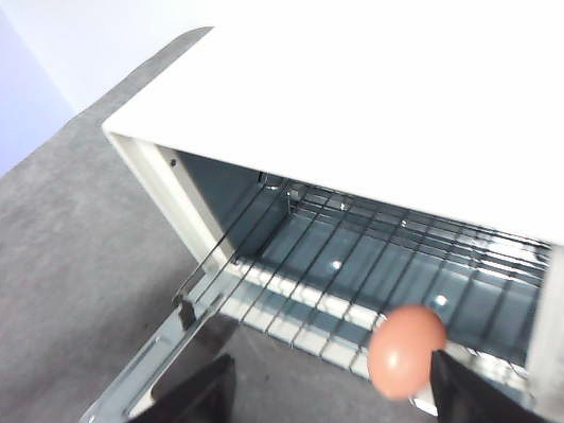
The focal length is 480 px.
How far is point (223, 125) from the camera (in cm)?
28.5
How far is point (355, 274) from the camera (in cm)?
43.5
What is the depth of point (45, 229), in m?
0.601
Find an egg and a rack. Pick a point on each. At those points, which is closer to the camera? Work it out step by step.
Egg: pixel (411, 333), depth ≈ 29.1 cm
Rack: pixel (342, 259), depth ≈ 44.7 cm
Comparison: 29.1 < 44.7
Closer to the camera: egg
